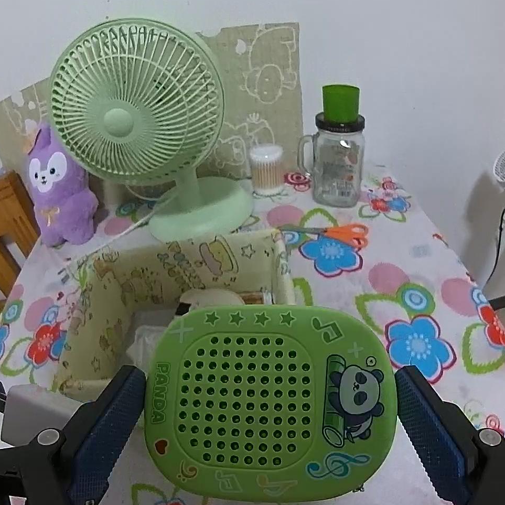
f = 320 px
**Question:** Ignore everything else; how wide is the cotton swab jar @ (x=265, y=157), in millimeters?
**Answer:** About 53 mm, judging by the image.

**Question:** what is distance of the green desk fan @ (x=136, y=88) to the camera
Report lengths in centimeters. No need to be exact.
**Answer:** Depth: 26 cm.

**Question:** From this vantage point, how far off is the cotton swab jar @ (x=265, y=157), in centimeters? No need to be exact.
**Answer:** Its depth is about 49 cm.

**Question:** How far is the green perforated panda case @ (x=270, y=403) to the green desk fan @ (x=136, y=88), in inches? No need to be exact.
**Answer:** Approximately 12 in.

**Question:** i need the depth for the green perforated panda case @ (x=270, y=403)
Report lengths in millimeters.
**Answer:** Depth: 106 mm.

